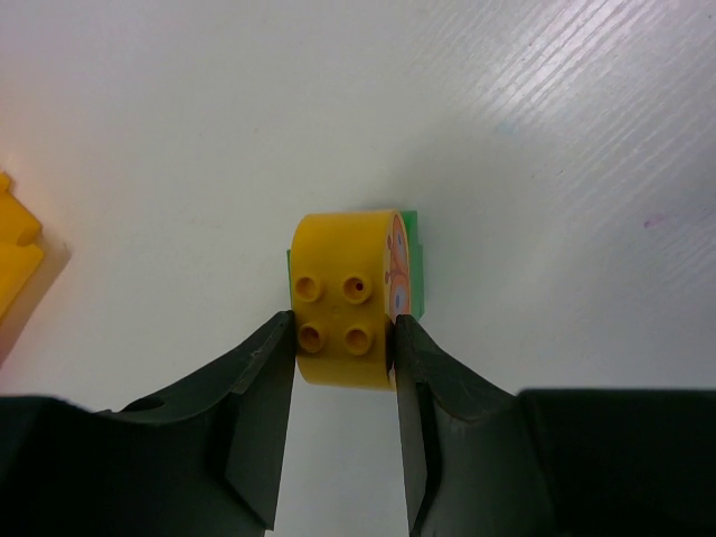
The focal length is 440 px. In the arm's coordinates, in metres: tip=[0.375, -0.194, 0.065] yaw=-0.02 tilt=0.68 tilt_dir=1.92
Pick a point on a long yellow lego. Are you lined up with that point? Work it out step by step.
Long yellow lego: at (20, 256)
Spot straight below the gripper: (343, 322)
Offset right in the image: about -0.185 m
Offset up in the image: about 0.007 m
Image right, in the arm's axes = (cos(yaw), sin(yaw)) = (cos(-0.02), sin(-0.02)) = (1.000, -0.020)
Image up, in the arm's axes = (-sin(yaw), cos(yaw)) = (0.020, 1.000)
Move = offset right * image right + offset up * image up = -0.185 * (1.000, -0.020) + 0.007 * (0.020, 1.000) = (-0.185, 0.011) m
Goal = tip + move = (0.375, -0.194) + (-0.185, 0.011) = (0.190, -0.183) m
Distance to move = sqrt((-0.185)^2 + 0.011^2) = 0.185 m
Lined up (within 0.02 m)? 0.185 >= 0.02, so no
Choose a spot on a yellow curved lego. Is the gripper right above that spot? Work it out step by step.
Yellow curved lego: at (349, 256)
Spot straight below the gripper: (343, 322)
Offset right in the image: about 0.005 m
Offset up in the image: about 0.024 m
Image right, in the arm's axes = (cos(yaw), sin(yaw)) = (cos(-0.02), sin(-0.02)) = (1.000, -0.020)
Image up, in the arm's axes = (-sin(yaw), cos(yaw)) = (0.020, 1.000)
Move = offset right * image right + offset up * image up = 0.005 * (1.000, -0.020) + 0.024 * (0.020, 1.000) = (0.005, 0.024) m
Goal = tip + move = (0.375, -0.194) + (0.005, 0.024) = (0.380, -0.170) m
Distance to move = sqrt(0.005^2 + 0.024^2) = 0.025 m
Lined up (within 0.02 m)? 0.025 >= 0.02, so no
